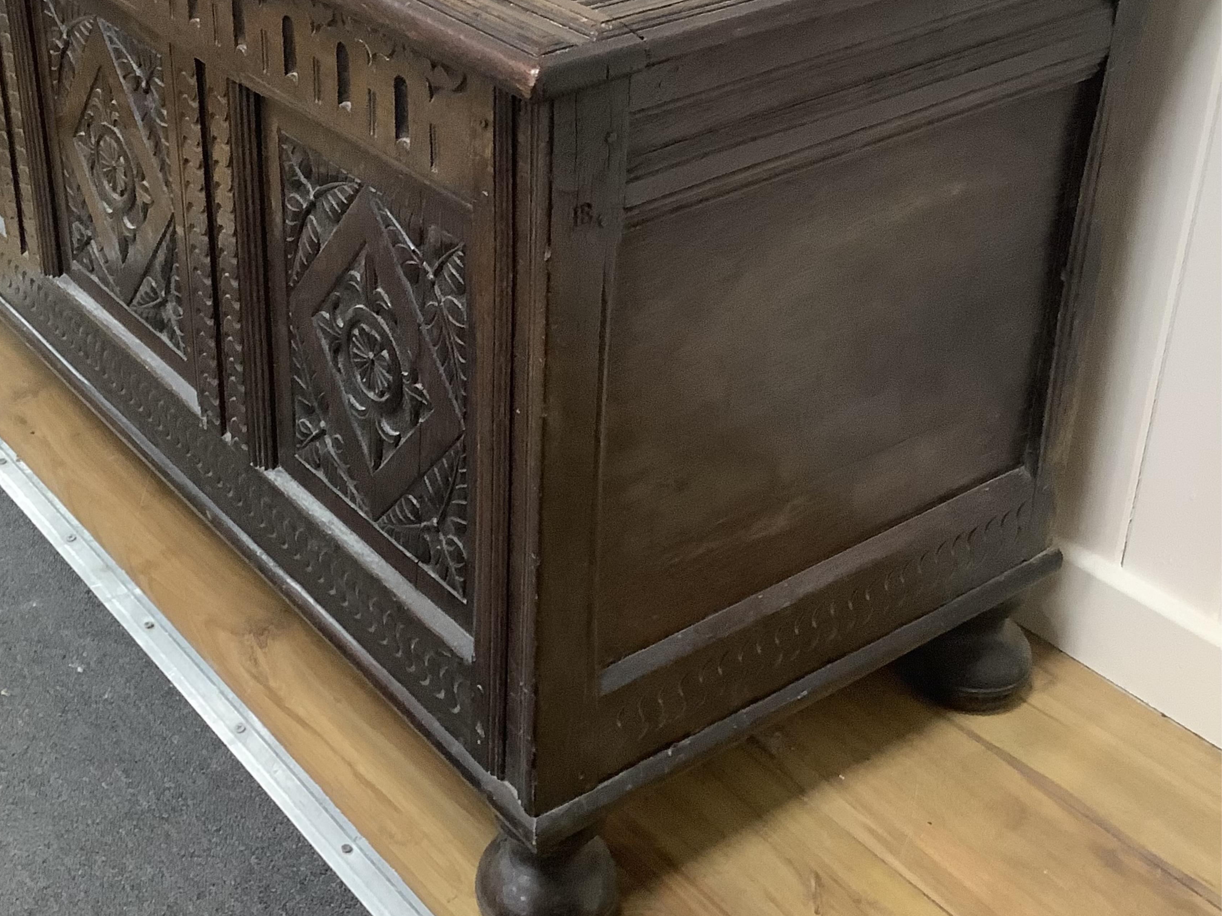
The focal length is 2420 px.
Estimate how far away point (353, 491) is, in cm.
180.0
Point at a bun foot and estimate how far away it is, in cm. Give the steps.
Pixel: (549, 894)
Endpoints: (476, 891), (618, 897)
Span in the image = sqrt((618 - 476)^2 + (897 - 891)^2) = 142 px
Real span: about 10.0 cm
Distance = focal length * real span / span in the image = 2420 * 10.0 / 142 = 170.4 cm
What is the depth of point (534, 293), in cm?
149.9
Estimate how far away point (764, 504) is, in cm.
171.2
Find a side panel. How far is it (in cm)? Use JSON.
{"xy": [800, 345], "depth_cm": 166.8}
